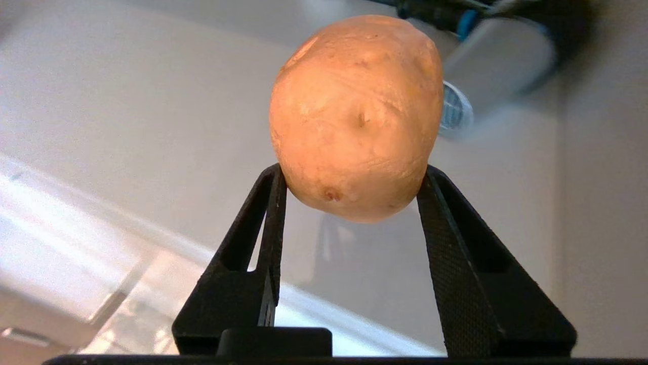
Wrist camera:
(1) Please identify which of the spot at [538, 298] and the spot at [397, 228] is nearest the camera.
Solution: The spot at [538, 298]
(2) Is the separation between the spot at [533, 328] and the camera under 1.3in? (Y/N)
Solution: N
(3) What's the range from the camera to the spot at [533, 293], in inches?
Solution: About 2.7in
